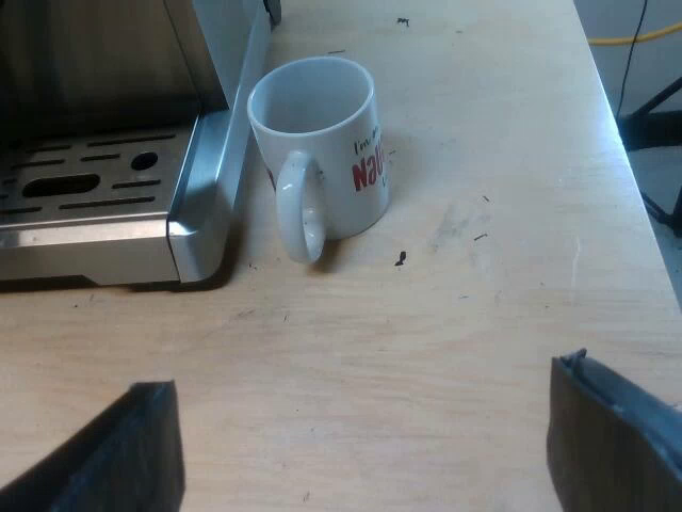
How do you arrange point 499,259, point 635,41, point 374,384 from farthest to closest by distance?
point 635,41 → point 499,259 → point 374,384

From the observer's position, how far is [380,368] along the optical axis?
0.39m

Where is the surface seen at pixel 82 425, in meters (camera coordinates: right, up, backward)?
(-0.161, -0.094, -0.393)

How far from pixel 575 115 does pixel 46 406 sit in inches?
16.88

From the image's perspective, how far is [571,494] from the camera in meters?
0.10

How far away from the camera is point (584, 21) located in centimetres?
113.3

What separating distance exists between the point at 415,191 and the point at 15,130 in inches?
12.17

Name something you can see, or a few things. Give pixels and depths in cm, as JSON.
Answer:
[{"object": "table", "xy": [480, 320], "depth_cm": 40.0}]

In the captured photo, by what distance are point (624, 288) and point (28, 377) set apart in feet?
1.24

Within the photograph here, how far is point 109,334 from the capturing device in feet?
1.43

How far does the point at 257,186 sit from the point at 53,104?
0.526 ft

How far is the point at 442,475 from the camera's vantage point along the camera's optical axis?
342 mm

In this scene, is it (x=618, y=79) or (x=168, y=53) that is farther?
(x=618, y=79)

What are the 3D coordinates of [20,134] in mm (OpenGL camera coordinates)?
(-251, 101, -500)

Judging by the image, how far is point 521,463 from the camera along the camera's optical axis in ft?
1.11

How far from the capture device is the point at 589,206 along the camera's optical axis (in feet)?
1.47

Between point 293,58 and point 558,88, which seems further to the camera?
point 293,58

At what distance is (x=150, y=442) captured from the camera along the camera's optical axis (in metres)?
0.09
